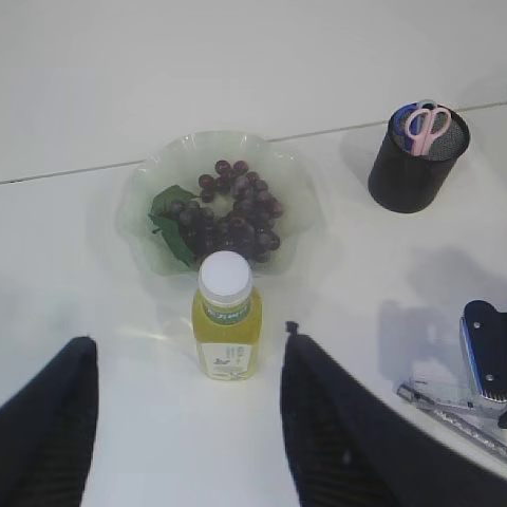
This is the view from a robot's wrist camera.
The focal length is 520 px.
In the gripper's forward direction, the gap from the tips to the bottle located at (x=227, y=303) measures 245 millimeters.
The TCP must translate sideways to align with the bottle located at (x=227, y=303), by 32 millimeters right.
